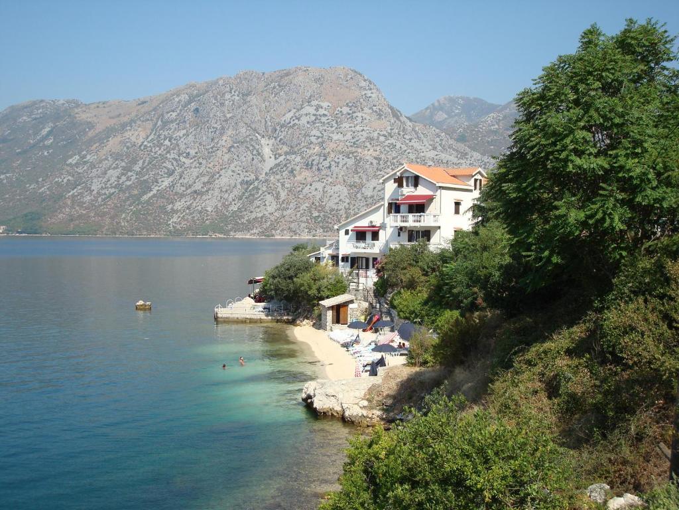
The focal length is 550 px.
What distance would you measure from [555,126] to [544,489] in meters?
11.7

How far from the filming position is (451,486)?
372 inches

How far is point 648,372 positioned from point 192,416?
21971 mm

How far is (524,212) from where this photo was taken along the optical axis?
1966 cm

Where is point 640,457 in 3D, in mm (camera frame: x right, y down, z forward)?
(6455, 4334, 11797)

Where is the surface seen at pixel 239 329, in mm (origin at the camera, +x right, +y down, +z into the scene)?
(-9403, 7029, 51781)

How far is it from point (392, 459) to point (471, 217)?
3887 cm

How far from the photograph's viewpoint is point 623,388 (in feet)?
45.2

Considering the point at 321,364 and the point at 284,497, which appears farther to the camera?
the point at 321,364

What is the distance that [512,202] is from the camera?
19906 mm

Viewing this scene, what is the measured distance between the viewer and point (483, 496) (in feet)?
30.1

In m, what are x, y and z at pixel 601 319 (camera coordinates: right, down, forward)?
(8.00, 1.96, 16.80)

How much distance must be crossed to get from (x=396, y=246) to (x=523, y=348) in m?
29.4

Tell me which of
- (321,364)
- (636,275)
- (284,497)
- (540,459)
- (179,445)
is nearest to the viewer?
(540,459)

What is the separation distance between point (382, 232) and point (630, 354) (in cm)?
3821

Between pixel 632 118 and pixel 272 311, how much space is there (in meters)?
43.8

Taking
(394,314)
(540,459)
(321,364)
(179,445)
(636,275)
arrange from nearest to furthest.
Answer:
(540,459), (636,275), (179,445), (321,364), (394,314)

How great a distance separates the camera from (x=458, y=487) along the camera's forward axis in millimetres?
9438

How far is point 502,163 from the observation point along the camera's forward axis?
2038 cm

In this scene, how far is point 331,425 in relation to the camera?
2686cm

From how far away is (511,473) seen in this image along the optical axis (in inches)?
362

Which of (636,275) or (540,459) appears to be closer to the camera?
(540,459)

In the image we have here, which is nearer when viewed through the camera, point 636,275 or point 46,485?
point 636,275
